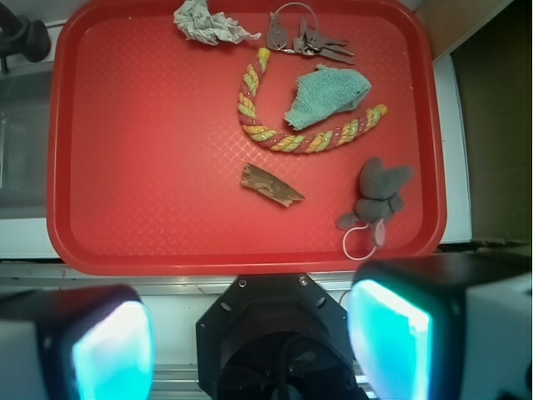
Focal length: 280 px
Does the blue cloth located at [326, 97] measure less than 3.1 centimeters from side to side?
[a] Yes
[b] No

b

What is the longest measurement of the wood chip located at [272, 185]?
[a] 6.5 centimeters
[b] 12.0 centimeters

a

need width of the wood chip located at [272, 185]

2.3 centimeters.

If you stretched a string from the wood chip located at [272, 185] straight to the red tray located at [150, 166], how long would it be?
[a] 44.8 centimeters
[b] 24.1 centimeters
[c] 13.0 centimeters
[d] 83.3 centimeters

c

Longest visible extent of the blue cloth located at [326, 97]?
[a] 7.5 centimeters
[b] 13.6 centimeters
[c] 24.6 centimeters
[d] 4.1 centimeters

a

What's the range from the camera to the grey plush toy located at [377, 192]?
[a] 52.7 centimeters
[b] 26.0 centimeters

b

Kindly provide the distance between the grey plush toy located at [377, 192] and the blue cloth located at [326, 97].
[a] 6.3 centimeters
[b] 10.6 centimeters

b

